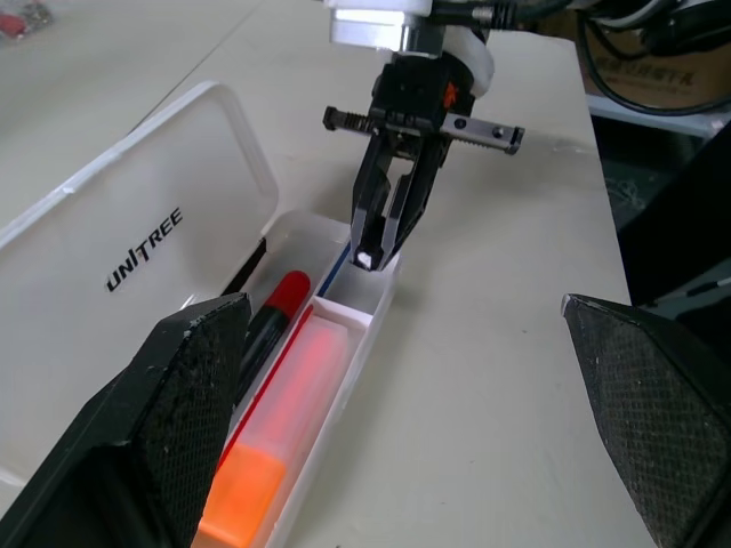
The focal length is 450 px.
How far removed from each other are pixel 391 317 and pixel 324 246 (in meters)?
0.07

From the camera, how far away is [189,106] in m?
0.22

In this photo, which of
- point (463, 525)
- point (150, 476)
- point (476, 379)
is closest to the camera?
point (150, 476)

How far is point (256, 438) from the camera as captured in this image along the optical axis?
0.673ft

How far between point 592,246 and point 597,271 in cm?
2.4

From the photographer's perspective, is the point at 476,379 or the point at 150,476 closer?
the point at 150,476

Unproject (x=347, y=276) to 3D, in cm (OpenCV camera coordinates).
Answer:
(-1.1, 0.1, 28.0)

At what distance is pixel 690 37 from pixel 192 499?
0.34m

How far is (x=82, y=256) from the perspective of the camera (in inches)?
7.25

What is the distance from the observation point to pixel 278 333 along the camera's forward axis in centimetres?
24.0

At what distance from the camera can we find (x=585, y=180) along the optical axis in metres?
0.37

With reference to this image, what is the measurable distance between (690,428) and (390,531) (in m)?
0.16

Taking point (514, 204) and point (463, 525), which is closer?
point (463, 525)

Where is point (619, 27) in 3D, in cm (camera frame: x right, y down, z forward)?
(15.5, -15.1, 27.4)

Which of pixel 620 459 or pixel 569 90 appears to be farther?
pixel 569 90

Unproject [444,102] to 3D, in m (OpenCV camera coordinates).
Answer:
(0.040, -0.087, 0.227)

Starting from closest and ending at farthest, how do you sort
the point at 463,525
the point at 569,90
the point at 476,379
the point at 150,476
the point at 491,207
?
1. the point at 150,476
2. the point at 463,525
3. the point at 476,379
4. the point at 491,207
5. the point at 569,90

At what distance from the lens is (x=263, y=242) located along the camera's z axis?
285mm

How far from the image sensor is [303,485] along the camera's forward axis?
0.20 m

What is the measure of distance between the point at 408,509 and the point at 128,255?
17.0 cm

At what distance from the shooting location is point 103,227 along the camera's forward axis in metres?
0.19

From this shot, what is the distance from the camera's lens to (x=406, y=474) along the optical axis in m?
0.21

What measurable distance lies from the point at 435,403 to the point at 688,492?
0.17 meters
